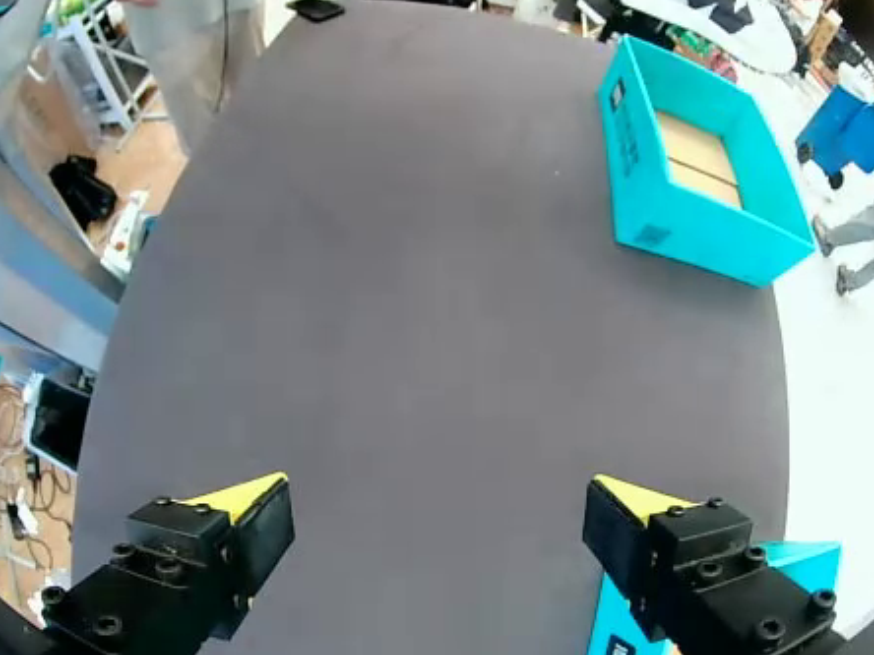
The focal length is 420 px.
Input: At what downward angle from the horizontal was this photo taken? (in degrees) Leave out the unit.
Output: 69
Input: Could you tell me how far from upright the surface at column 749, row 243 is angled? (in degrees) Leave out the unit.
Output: 0
